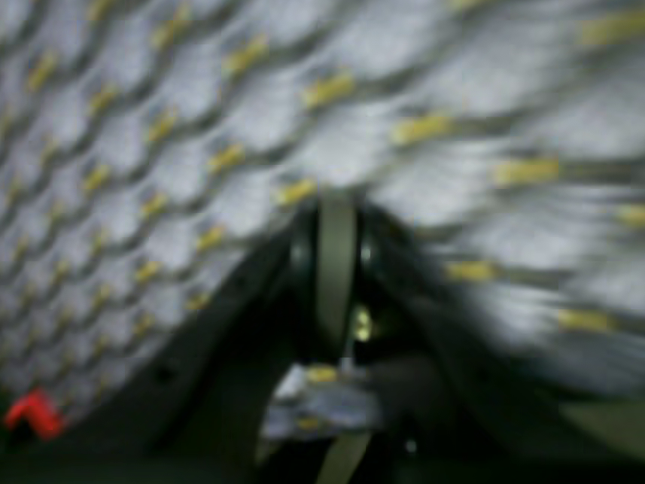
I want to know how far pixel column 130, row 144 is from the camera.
14.4cm.

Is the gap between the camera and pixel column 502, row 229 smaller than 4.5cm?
No.

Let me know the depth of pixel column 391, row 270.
8.9cm.

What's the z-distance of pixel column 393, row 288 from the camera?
8.3cm.

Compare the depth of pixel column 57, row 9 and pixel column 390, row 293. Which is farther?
Pixel column 57, row 9.

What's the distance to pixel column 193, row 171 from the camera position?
13.6cm.

